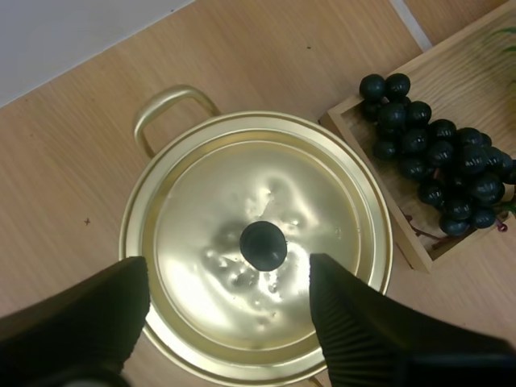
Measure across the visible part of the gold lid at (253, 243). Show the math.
Real size ~ 17.3 cm
Endpoints: (166, 354), (337, 138)
Size in the image = sqrt((337 - 166)**2 + (354 - 138)**2) = 275 px
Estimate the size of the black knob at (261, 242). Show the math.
Real size ~ 2.8 cm
Endpoints: (246, 227), (281, 263)
Size in the image = sqrt((281 - 246)**2 + (263 - 227)**2) = 50 px
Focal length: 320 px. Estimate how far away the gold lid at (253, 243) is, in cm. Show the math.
Distance = focal length * real size / size in the image = 320 * 17.3 / 275 = 20.1 cm
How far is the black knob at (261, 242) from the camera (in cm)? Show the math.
Distance = focal length * real size / size in the image = 320 * 2.8 / 50 = 17.9 cm
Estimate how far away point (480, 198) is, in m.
0.234
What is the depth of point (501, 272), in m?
0.293
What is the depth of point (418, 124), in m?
0.248
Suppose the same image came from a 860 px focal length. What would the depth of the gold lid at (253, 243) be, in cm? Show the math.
Distance = focal length * real size / size in the image = 860 * 17.3 / 275 = 54.1 cm
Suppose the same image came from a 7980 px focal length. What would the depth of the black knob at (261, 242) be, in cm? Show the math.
Distance = focal length * real size / size in the image = 7980 * 2.8 / 50 = 446.9 cm
